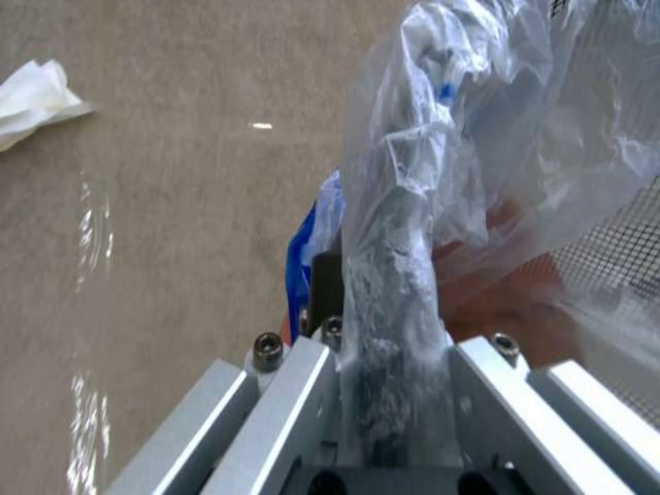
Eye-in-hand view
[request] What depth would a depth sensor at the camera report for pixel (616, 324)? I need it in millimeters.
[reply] 185
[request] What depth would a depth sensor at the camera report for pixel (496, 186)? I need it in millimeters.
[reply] 147
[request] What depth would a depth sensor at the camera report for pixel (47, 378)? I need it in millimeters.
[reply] 364
